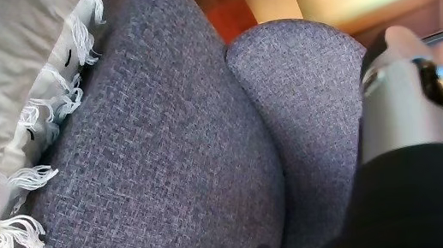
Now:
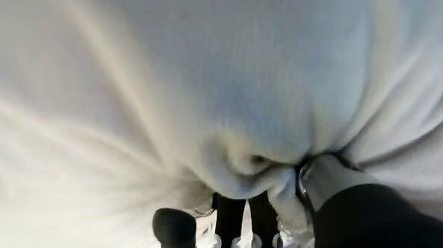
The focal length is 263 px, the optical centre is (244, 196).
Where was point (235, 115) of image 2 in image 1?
out of view
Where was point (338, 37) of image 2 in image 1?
out of view
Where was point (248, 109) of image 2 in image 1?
out of view
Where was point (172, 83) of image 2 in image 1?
out of view
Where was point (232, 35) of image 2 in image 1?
out of view
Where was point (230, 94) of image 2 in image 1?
out of view
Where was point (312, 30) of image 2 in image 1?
out of view
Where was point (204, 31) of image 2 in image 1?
out of view
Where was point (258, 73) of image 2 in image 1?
out of view
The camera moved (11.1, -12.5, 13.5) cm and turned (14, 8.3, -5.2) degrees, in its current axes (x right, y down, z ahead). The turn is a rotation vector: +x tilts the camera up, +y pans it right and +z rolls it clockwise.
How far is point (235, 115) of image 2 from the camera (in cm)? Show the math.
In image 1: out of view, so can't triangulate
Estimated depth ≈ 7.8 cm
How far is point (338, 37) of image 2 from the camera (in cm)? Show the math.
In image 1: out of view, so can't triangulate
Estimated depth ≈ 7.2 cm
